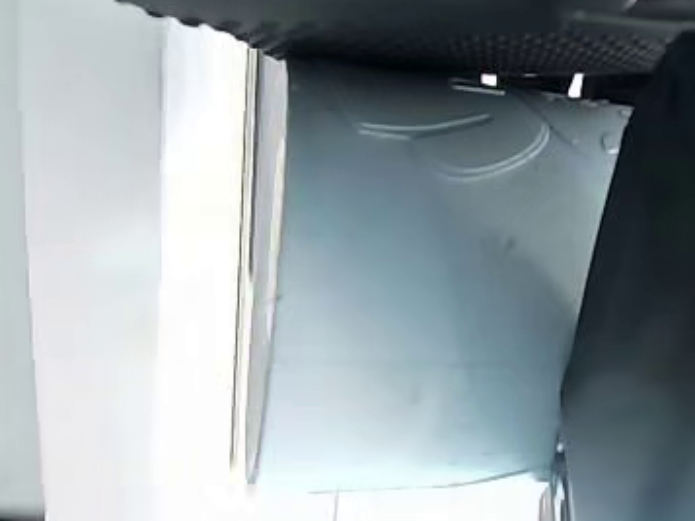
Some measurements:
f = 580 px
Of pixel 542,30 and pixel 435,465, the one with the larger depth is pixel 435,465.
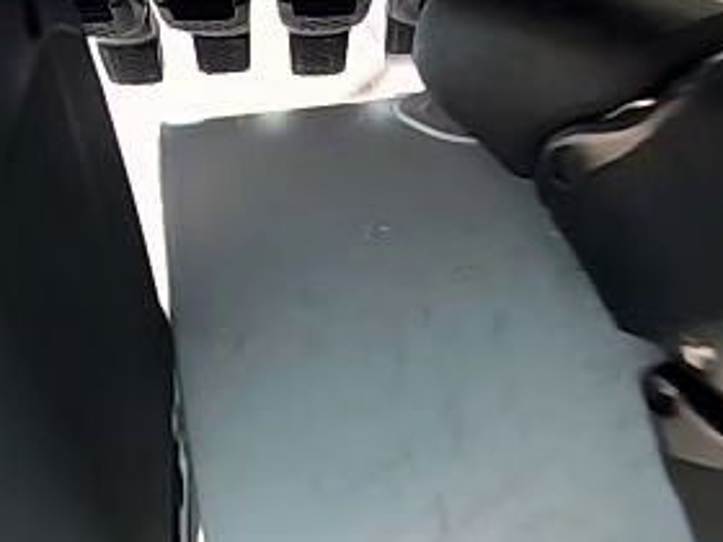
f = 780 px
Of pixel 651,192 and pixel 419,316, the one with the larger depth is pixel 419,316.
